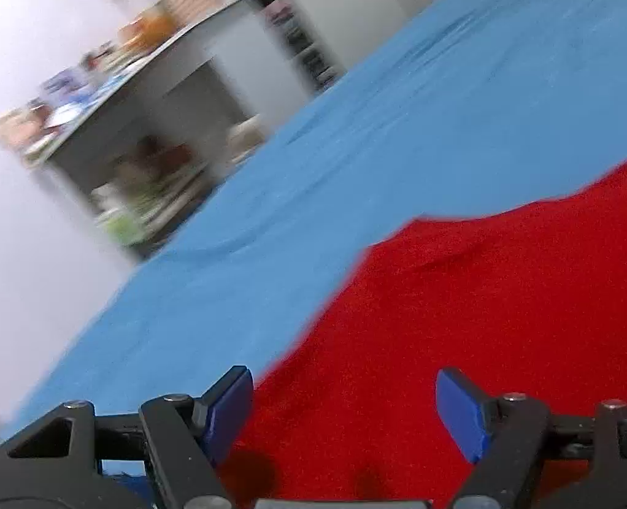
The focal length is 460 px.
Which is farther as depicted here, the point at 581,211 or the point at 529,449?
the point at 581,211

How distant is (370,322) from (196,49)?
0.880m

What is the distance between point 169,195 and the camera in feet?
4.087

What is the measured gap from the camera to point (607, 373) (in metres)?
0.178

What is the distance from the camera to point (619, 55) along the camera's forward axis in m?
0.403

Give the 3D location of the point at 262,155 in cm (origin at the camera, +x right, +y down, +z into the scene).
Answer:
(-9.1, -17.7, 79.9)

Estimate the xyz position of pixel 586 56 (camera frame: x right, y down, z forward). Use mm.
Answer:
(330, -250, 448)

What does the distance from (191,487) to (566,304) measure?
8.98 inches

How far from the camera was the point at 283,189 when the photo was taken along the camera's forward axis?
0.628 metres

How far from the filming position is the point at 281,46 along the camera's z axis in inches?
43.51

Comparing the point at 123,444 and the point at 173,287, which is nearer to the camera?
the point at 123,444

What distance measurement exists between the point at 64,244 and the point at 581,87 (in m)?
1.461

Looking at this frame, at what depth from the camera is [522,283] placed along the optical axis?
25.6 centimetres

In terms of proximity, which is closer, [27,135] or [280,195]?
[280,195]

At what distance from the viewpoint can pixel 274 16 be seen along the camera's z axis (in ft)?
3.739

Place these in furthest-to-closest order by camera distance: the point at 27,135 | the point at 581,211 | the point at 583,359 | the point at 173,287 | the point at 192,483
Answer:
1. the point at 27,135
2. the point at 173,287
3. the point at 581,211
4. the point at 583,359
5. the point at 192,483

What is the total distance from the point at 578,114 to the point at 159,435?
435 millimetres

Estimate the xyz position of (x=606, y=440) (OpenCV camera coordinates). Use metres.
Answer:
(0.054, 0.034, 0.066)

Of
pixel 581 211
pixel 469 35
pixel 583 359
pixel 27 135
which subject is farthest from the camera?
pixel 27 135

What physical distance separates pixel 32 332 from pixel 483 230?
1502 mm

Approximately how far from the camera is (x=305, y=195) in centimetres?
57.9

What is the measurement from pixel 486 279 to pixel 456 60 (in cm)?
54.5

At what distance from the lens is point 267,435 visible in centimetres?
28.4
